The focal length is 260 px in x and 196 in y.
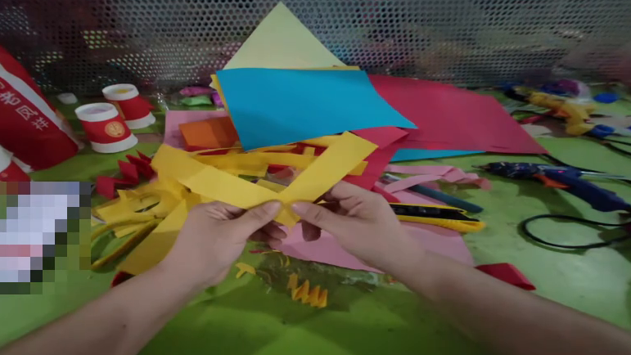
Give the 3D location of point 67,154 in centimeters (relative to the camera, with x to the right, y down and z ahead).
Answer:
(-37.5, -5.1, 31.9)

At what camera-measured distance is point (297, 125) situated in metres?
0.417

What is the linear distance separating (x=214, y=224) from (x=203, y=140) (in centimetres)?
26.0

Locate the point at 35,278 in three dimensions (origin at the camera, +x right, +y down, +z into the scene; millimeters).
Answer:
(-314, 151, 214)

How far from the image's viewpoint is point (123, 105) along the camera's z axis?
1.242 feet

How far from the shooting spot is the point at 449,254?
31.9 cm

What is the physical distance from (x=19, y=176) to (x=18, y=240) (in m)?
0.124

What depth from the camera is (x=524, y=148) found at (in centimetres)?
51.1

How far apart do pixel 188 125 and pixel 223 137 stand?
0.068 metres

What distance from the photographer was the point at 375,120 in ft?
1.579

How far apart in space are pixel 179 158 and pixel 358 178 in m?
0.235

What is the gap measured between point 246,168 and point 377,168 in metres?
0.183

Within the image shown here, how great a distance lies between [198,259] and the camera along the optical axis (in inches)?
6.29

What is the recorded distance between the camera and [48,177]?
28.9 cm

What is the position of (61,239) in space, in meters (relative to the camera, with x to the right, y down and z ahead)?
(-0.295, 0.095, 0.234)

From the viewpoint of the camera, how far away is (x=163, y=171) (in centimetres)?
28.4

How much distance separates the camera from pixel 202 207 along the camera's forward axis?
0.189 meters
